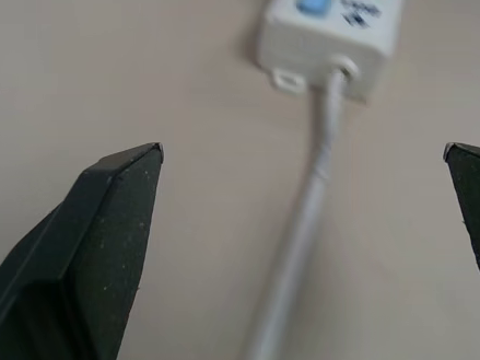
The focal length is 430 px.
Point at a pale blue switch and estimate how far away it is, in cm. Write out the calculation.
Position in the image: (313, 2)
Edge pixels: (296, 1), (330, 1)
Apparent size = 330 − 296 = 34 px
True size ≈ 1.5 cm
Distance from the camera = focal length × true size ÷ apparent size = 430 × 1.5 ÷ 34 = 19.0 cm
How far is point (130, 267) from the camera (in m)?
0.080
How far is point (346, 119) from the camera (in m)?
0.196
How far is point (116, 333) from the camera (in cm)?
7.2
